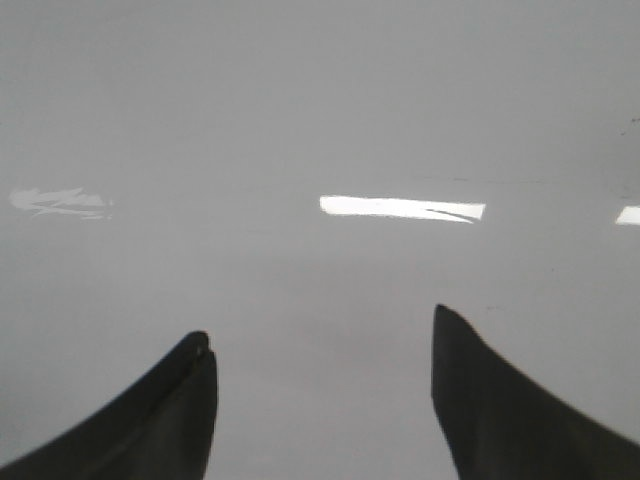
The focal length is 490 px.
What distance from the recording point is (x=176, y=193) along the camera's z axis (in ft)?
1.341

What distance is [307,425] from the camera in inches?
15.60

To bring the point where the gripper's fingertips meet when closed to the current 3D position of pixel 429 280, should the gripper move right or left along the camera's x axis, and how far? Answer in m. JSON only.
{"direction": "right", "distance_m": 0.085}

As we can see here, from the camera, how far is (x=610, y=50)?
1.215 feet

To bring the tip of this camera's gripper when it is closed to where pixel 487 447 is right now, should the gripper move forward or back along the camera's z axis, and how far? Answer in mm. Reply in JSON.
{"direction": "back", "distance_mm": 31}

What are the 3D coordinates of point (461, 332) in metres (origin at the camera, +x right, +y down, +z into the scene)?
(0.031, 0.022, 0.106)

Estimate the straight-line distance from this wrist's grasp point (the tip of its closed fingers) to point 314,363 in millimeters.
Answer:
290

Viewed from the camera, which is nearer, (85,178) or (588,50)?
(588,50)

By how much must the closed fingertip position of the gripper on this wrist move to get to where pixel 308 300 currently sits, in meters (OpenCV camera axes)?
(-0.010, 0.026, 0.280)

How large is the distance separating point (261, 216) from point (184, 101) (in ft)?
0.376

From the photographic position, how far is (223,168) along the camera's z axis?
1.329 ft

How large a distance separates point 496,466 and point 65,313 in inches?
16.29

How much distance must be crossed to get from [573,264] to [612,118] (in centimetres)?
11.3

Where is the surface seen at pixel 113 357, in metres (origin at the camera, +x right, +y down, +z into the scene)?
(-0.169, 0.107, 0.412)

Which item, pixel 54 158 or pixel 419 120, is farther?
pixel 54 158

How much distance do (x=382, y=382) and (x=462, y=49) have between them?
26.7 centimetres

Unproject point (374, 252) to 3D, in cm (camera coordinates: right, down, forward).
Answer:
(4.6, 1.9, 39.1)

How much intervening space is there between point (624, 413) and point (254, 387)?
11.18 inches

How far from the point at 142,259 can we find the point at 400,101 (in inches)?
9.70

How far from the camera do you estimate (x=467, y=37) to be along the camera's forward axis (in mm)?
381

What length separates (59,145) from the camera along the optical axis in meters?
0.419

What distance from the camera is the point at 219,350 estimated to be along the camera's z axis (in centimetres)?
40.4

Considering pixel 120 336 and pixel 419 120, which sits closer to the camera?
pixel 419 120

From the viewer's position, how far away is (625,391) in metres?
0.374

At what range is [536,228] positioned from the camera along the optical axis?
378 millimetres
